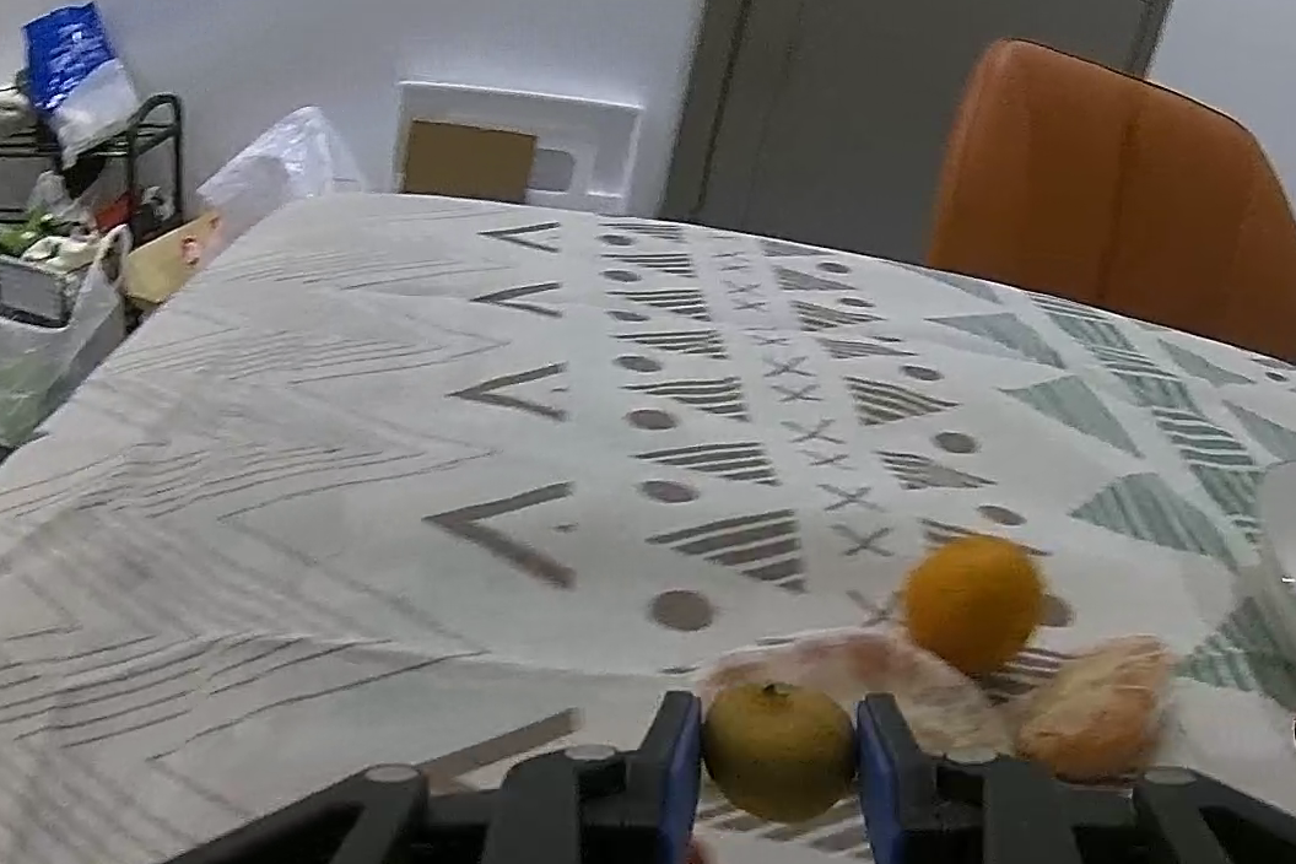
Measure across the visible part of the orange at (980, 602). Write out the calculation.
Real size ≈ 4.0 cm
Opposite edges: (917, 565), (1032, 633)
Apparent size = √((1032 - 917)² + (633 - 565)²) = 134 px
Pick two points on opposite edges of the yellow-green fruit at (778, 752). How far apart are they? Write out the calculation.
Real size ≈ 2.1 cm
Opposite edges: (778, 684), (778, 821)
Apparent size = 821 - 684 = 137 px
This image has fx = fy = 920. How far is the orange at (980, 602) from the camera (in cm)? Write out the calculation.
Depth = focal length × real size / apparent size = 920 × 4.0 / 134 = 27.5 cm
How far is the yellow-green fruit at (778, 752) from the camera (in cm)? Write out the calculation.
Depth = focal length × real size / apparent size = 920 × 2.1 / 137 = 14.1 cm
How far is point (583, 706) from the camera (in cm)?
22.5
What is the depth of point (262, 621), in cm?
21.2
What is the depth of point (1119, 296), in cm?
88.5
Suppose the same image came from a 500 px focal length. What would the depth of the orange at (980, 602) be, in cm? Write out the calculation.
Depth = focal length × real size / apparent size = 500 × 4.0 / 134 = 14.9 cm
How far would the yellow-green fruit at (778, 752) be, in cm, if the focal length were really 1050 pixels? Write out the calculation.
Depth = focal length × real size / apparent size = 1050 × 2.1 / 137 = 16.1 cm
